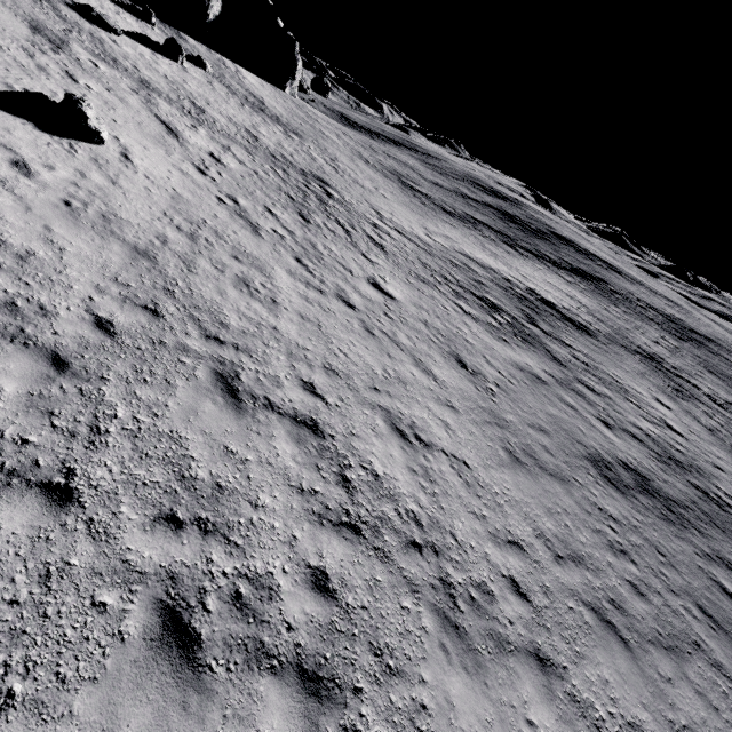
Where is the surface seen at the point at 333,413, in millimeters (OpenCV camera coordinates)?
(-738, 1075, 8289)

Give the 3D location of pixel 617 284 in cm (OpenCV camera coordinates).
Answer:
(3224, -1050, 4700)

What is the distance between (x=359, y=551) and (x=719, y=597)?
36.2 feet

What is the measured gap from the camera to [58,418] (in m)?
5.16

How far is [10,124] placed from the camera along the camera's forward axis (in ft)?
31.4

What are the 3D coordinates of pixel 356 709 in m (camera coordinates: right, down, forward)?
(-0.12, 4.28, 4.55)

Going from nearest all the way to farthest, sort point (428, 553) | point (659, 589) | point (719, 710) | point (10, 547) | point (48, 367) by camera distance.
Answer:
point (10, 547) < point (48, 367) < point (428, 553) < point (719, 710) < point (659, 589)

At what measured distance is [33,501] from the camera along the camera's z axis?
4.36 m

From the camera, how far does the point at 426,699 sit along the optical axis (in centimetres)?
501

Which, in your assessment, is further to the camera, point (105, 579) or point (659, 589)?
point (659, 589)

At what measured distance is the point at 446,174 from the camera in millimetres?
67000

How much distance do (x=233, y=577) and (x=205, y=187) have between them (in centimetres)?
1372

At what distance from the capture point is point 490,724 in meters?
5.16

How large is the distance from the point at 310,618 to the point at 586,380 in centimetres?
1873

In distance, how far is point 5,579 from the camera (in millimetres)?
3791

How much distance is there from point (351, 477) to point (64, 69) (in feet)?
63.0

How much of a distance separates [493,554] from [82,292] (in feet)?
31.6

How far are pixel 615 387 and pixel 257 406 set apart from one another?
2044 cm

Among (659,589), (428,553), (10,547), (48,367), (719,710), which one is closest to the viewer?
(10,547)

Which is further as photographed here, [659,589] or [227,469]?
[659,589]

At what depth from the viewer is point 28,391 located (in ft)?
17.0

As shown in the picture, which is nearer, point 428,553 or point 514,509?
point 428,553

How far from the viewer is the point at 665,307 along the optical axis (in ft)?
155
